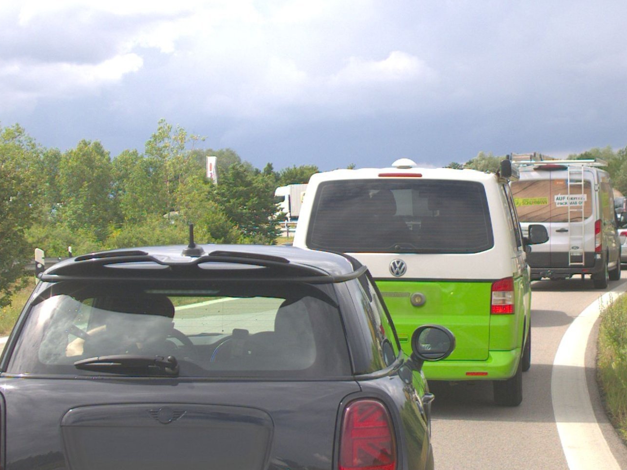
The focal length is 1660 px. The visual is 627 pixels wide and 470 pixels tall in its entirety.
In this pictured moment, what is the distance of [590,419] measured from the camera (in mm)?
12722

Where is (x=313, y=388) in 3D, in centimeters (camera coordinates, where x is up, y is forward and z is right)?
(-49, 528, 0)

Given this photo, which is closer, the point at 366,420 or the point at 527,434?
the point at 366,420

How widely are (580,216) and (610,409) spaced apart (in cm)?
1914

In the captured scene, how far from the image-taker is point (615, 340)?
19855mm

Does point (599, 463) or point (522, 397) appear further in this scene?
point (522, 397)

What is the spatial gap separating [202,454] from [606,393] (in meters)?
9.72

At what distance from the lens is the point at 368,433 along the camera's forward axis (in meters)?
5.27

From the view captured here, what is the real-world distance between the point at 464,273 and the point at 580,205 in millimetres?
20224

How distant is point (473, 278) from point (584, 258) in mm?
20058

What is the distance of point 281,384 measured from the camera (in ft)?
17.4

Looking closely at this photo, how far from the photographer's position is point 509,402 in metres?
12.9

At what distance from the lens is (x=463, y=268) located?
1252cm

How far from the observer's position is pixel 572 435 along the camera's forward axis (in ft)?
38.2

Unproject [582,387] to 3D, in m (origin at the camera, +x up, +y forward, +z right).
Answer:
(-1.37, 14.98, 2.43)

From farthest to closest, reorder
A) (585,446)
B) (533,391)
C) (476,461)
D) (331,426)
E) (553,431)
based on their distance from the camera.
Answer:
1. (533,391)
2. (553,431)
3. (585,446)
4. (476,461)
5. (331,426)

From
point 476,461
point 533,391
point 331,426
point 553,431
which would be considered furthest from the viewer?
point 533,391

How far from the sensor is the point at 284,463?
497 cm

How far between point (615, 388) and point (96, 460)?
1046 cm

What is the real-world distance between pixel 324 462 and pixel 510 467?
522 centimetres

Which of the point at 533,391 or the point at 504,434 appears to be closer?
the point at 504,434

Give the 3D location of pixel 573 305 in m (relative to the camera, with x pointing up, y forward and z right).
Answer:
(-1.17, 27.57, 4.31)

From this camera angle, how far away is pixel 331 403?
5.23 meters
